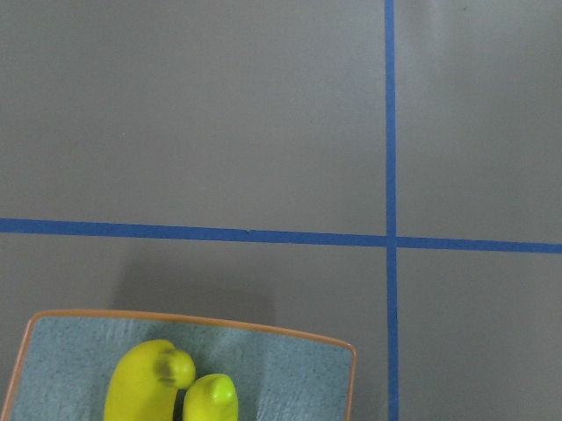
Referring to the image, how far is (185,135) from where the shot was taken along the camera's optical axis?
0.336 meters

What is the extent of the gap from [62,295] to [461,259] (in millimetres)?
348

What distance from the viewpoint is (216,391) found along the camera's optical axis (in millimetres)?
223

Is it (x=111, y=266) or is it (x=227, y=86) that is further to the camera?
(x=227, y=86)

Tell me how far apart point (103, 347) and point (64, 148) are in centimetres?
15.4

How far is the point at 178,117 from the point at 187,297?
0.147 m

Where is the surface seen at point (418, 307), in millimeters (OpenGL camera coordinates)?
(126, -88, -375)

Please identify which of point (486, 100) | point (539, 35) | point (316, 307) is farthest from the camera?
point (539, 35)

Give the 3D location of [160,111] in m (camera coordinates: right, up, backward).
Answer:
(-0.098, 0.082, -0.332)

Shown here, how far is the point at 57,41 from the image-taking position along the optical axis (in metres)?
0.317

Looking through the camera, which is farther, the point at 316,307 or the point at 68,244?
the point at 316,307

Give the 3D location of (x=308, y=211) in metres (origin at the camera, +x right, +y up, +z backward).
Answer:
(0.024, 0.000, -0.357)

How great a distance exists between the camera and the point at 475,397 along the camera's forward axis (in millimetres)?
380

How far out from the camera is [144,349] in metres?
0.231

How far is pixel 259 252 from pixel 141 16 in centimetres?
21.9

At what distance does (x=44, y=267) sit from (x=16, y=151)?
88mm

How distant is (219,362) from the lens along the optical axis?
276mm

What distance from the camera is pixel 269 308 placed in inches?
13.29

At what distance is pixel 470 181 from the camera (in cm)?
40.7

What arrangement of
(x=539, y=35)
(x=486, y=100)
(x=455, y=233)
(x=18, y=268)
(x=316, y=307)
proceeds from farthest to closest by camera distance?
(x=539, y=35) > (x=486, y=100) > (x=455, y=233) > (x=316, y=307) > (x=18, y=268)

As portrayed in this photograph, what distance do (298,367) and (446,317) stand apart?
17.3 centimetres

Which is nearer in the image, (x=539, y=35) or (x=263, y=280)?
(x=263, y=280)

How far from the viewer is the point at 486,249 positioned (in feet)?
1.319
